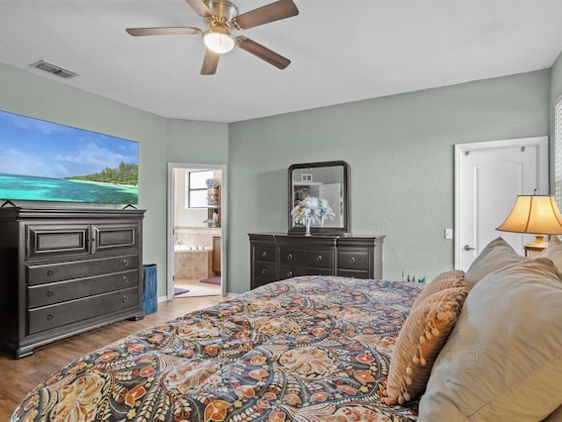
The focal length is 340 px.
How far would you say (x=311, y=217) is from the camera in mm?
4572

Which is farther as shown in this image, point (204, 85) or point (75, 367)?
point (204, 85)

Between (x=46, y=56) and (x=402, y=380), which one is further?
(x=46, y=56)

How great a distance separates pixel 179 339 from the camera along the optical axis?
146cm

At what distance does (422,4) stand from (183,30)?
1.67 meters

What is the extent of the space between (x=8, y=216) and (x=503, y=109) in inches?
195

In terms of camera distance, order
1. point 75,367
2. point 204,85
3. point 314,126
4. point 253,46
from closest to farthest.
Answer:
1. point 75,367
2. point 253,46
3. point 204,85
4. point 314,126

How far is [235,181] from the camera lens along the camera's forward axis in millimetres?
5414

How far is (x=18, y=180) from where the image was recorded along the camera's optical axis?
11.0 feet

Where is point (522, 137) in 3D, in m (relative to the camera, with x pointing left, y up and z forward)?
(-2.48, 0.76, 3.50)

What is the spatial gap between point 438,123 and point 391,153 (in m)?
0.61

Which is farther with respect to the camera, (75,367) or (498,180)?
(498,180)

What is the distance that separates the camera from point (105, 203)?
4247 mm

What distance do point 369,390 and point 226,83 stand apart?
3572 millimetres

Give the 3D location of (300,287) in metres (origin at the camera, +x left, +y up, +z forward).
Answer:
(-0.14, -0.55, 2.45)

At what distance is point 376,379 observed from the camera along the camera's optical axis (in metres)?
1.12

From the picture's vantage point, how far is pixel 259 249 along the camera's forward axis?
460cm

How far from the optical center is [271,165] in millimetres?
5141

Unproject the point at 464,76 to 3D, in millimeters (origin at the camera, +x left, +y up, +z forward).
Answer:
(-1939, 1416, 3617)

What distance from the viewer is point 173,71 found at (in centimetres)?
357

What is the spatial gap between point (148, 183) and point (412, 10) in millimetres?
3919

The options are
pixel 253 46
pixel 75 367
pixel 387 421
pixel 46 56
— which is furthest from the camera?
pixel 46 56

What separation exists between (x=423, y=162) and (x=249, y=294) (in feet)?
9.30
